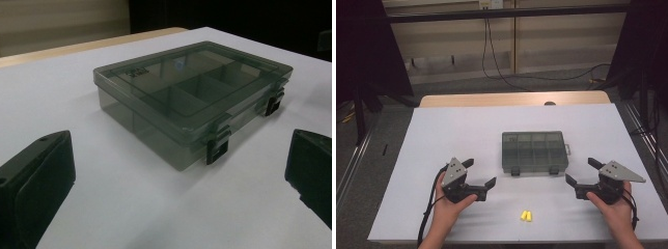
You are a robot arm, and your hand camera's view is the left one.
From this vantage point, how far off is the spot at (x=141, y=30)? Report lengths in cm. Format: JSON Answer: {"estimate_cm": 129.2}
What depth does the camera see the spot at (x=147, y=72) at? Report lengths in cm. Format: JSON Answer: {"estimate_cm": 24.2}
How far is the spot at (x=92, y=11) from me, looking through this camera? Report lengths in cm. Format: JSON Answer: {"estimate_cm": 156.3}
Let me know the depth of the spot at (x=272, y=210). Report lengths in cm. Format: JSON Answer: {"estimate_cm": 17.1}
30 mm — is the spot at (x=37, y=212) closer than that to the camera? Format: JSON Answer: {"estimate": false}
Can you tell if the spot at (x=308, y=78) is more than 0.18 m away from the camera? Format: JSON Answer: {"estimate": true}
